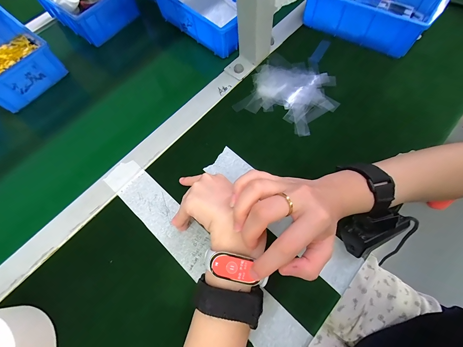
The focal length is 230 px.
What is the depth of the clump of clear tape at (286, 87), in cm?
38.8
